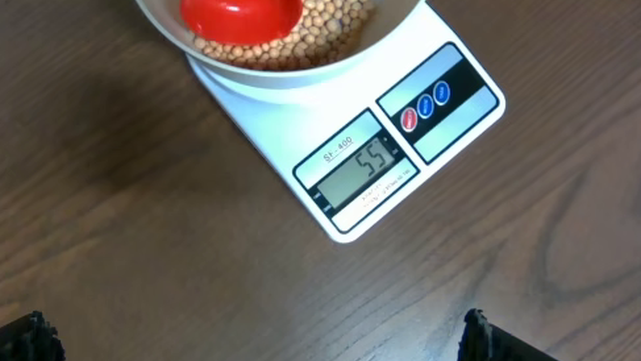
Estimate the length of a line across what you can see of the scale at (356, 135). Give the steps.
Physical size ≈ 15.5 cm
Edges: (263, 155), (436, 13)
Apparent size = √((436 − 263)² + (155 − 13)²) = 224 px
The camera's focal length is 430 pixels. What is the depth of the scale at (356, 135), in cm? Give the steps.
Distance = focal length × physical size / apparent size = 430 × 15.5 / 224 = 29.8 cm
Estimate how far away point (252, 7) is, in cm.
23.6
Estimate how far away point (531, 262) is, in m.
0.293
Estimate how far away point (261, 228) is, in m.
0.301
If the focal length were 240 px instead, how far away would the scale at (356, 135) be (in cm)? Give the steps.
Distance = focal length × physical size / apparent size = 240 × 15.5 / 224 = 16.6 cm
